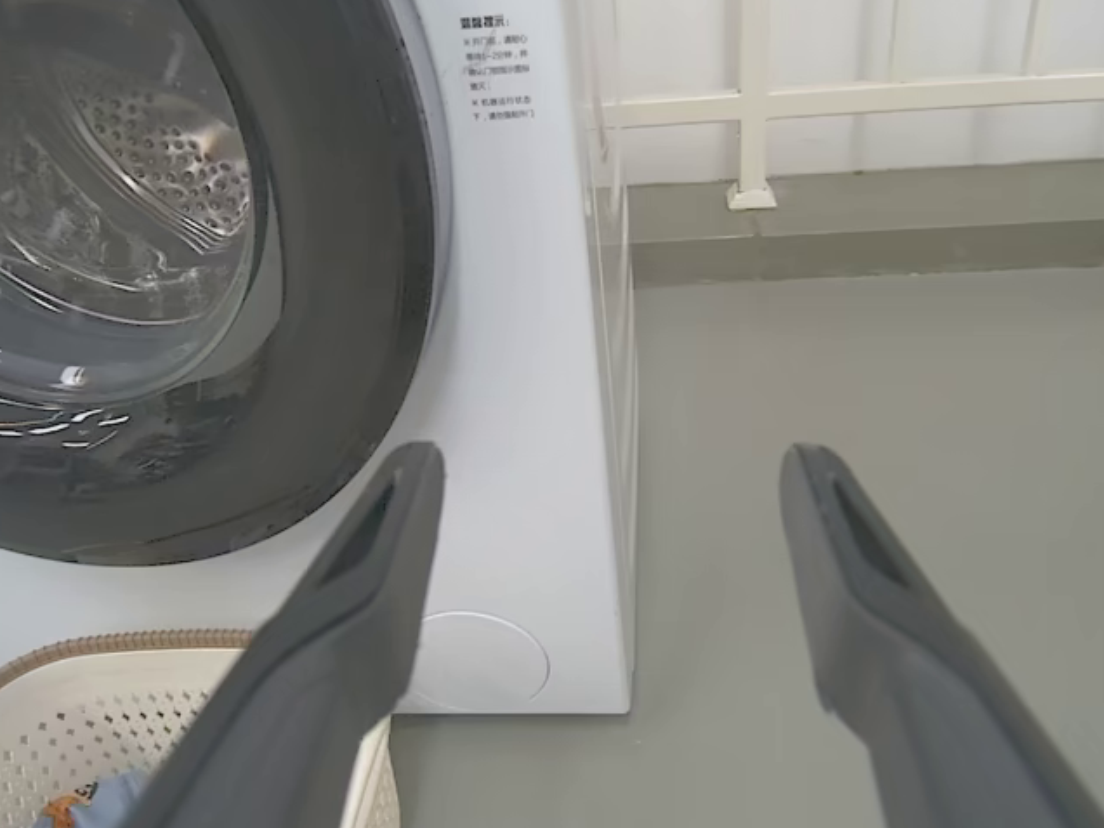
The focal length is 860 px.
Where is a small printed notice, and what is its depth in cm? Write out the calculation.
Location: (495, 47)
Opposite edges: (494, 14), (504, 120)
Span in the image = √((504 - 494)² + (120 - 14)²) = 106 px
True span ≈ 4.5 cm
Depth = focal length · true span / span in the image = 860 · 4.5 / 106 = 36.5 cm
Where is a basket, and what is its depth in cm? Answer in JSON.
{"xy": [78, 716], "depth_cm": 56.7}
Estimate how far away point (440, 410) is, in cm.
48.0
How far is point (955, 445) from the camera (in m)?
0.862
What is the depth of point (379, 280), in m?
0.390
